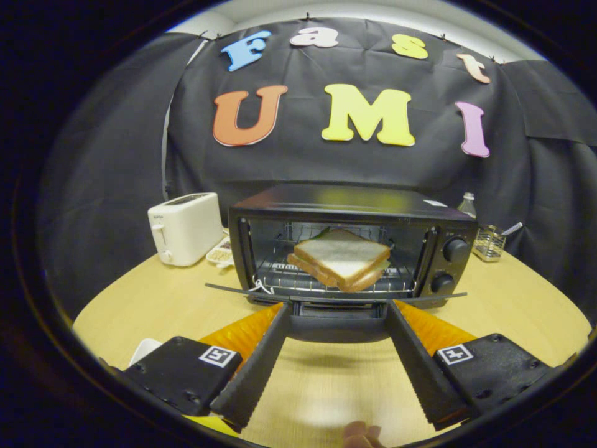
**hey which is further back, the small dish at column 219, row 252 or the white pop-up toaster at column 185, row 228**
the small dish

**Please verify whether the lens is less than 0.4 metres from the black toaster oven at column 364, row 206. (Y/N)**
Y

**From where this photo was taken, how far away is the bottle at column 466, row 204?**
0.376 metres

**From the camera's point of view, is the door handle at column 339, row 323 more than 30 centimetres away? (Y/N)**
N

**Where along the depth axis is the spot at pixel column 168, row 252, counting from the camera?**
0.417 metres

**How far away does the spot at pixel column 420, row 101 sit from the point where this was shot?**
0.580 metres

